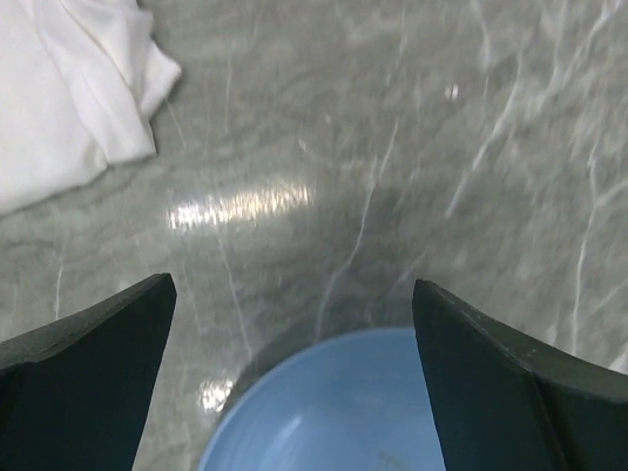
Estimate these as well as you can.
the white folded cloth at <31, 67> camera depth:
9.0 inches
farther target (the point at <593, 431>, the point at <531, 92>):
the point at <531, 92>
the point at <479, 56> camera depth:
9.8 inches
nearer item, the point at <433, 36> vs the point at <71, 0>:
the point at <71, 0>
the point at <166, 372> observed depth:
9.7 inches
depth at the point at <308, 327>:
9.8 inches
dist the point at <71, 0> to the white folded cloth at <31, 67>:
1.8 inches
